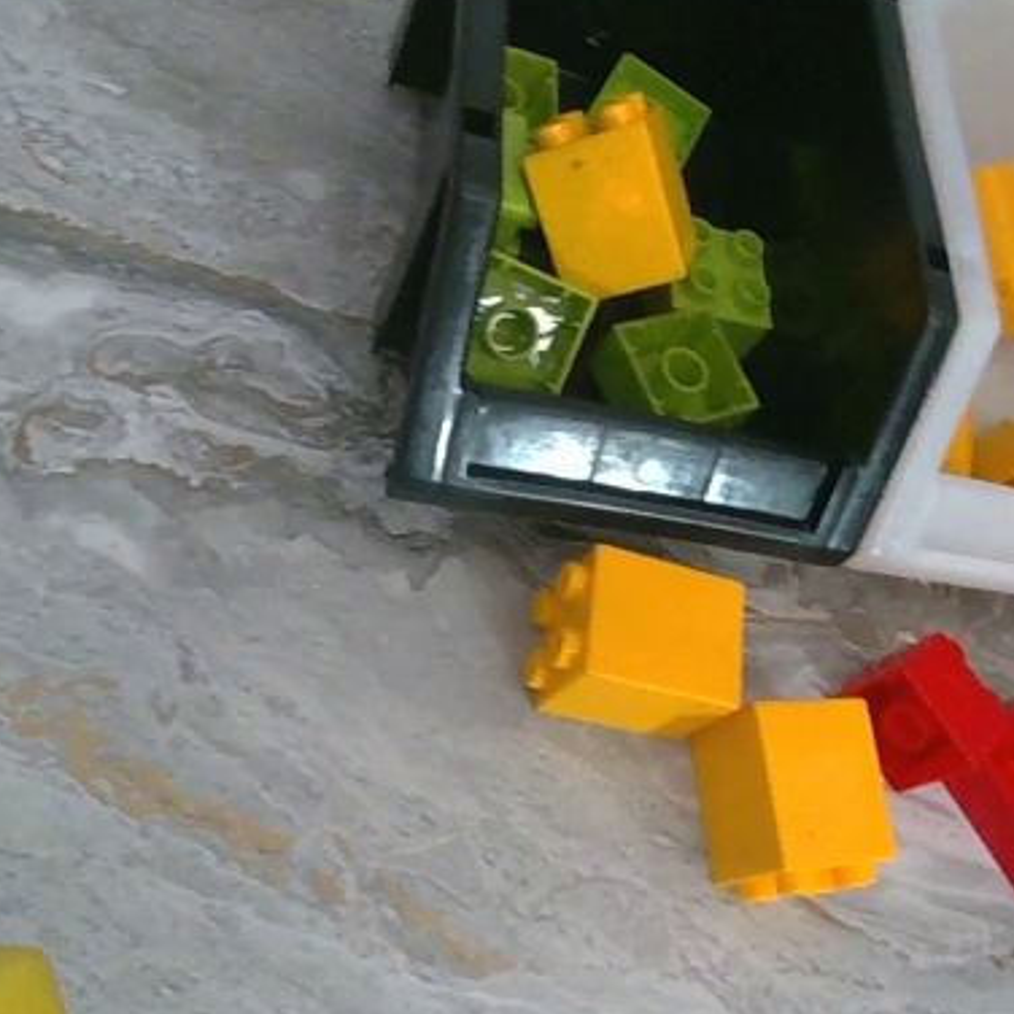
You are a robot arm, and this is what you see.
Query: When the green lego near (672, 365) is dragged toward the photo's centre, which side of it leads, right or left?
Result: left
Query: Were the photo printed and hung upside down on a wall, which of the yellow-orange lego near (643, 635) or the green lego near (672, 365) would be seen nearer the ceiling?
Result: the yellow-orange lego
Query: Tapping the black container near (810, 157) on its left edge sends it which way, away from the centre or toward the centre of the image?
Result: away from the centre
